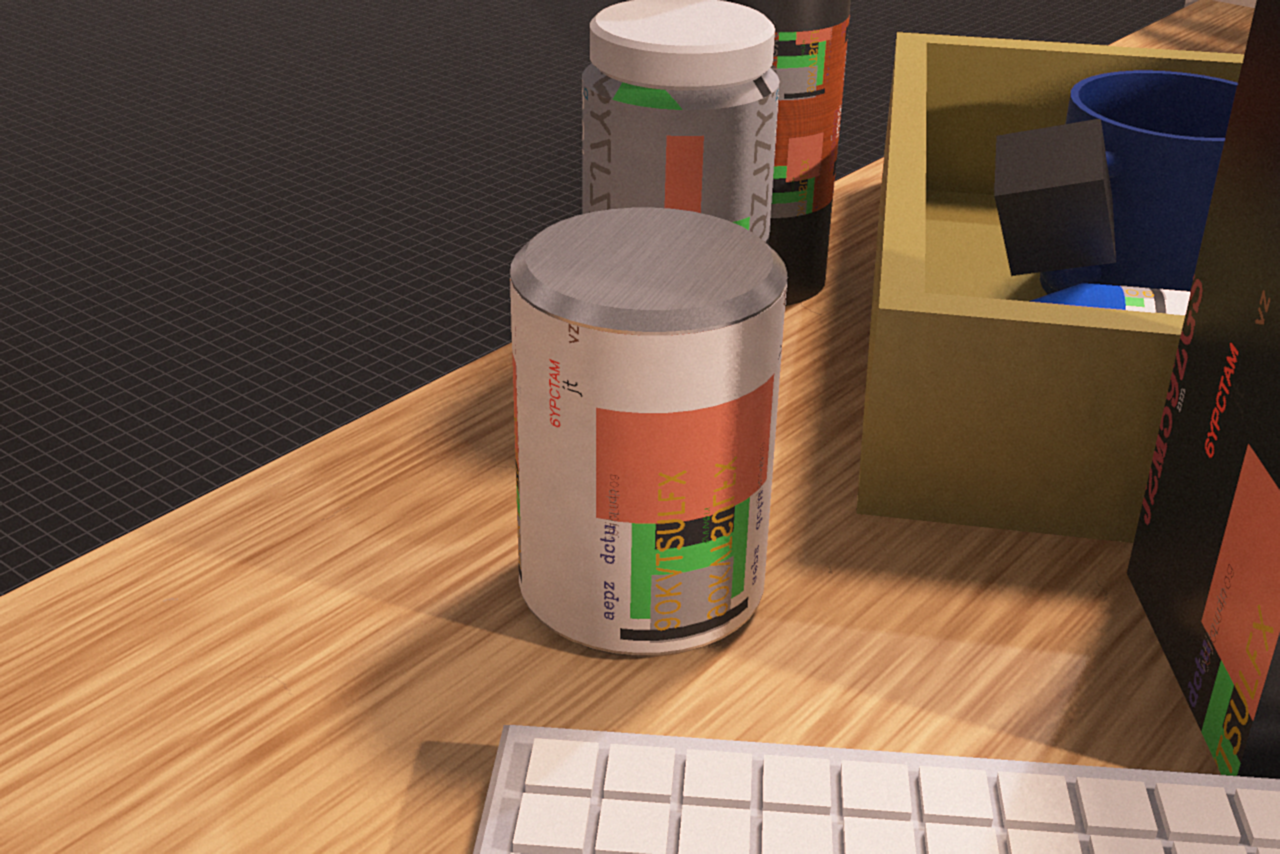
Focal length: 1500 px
Query: the depth at the block seen at (1054, 198)?
Result: 51.9 centimeters.
Query: Can you measure the block seen at (1054, 198) to the can seen at (645, 426)?
Result: 21.2 centimeters.
Query: Which is farther out, the spot at pixel (215, 297) or the spot at pixel (620, 650)?
Result: The spot at pixel (215, 297).
Query: Length of the straight line joining the spot at pixel (690, 719) and the spot at pixel (1070, 46)?
Result: 42.8 centimeters.
Query: Give me the range from the camera to the can seen at (645, 426).
Result: 38.4 centimeters.
Query: depth check: the spot at pixel (1070, 46) beyond the spot at pixel (821, 835)?
Result: Yes.
